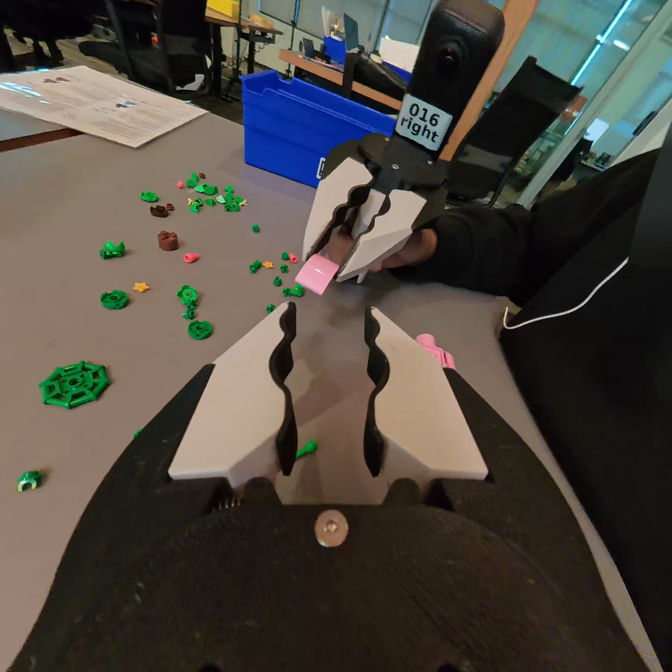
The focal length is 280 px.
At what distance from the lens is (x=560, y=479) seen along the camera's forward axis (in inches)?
8.57

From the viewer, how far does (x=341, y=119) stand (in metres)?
0.38

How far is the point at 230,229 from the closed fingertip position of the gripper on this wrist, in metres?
0.22

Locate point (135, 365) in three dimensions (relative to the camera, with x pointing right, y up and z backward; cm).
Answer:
(-12.6, -1.8, -17.8)

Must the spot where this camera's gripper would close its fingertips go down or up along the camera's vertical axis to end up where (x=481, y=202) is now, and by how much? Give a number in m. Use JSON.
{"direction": "up", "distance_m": 0.909}

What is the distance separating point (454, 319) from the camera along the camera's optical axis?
1.064ft

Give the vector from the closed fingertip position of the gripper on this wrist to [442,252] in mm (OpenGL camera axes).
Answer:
(125, 83, -178)

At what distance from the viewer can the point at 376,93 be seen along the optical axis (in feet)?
4.33

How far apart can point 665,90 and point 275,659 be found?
578.5cm

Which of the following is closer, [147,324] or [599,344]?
[147,324]

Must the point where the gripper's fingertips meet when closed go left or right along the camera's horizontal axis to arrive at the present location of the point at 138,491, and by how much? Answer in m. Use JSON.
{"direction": "left", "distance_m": 0.041}

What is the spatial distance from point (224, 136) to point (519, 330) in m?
0.56

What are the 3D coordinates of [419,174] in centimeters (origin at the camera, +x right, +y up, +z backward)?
(6.3, 12.2, -21.3)

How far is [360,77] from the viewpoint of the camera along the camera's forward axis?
1324 millimetres

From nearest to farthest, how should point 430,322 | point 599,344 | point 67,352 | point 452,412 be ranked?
point 452,412
point 67,352
point 599,344
point 430,322

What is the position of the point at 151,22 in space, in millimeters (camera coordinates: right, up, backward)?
(-1161, 1969, -1773)

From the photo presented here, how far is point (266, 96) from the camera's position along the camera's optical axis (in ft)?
1.23

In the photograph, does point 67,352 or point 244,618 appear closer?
point 244,618

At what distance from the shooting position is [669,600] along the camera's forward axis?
0.16m

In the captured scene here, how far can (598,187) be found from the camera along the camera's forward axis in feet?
1.01

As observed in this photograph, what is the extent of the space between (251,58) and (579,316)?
509.9cm

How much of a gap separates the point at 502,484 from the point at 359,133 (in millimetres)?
459

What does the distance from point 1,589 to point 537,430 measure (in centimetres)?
33.1

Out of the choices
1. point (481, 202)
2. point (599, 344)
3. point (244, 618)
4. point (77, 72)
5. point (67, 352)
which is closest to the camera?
point (244, 618)

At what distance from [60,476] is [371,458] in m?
0.15

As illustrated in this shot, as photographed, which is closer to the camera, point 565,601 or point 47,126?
point 565,601

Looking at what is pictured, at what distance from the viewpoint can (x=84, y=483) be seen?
5.23 inches
